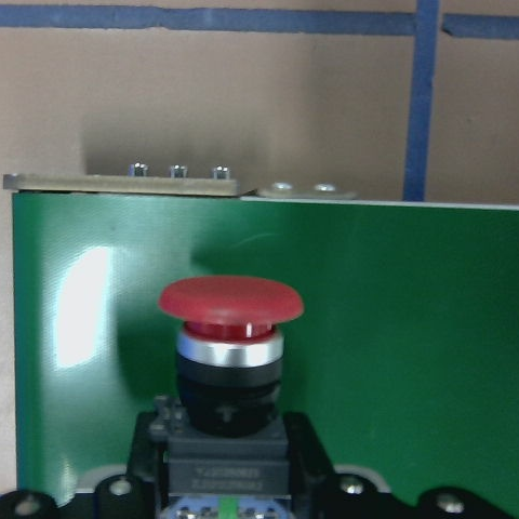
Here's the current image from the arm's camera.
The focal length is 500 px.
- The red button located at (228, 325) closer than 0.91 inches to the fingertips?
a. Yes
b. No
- b. No
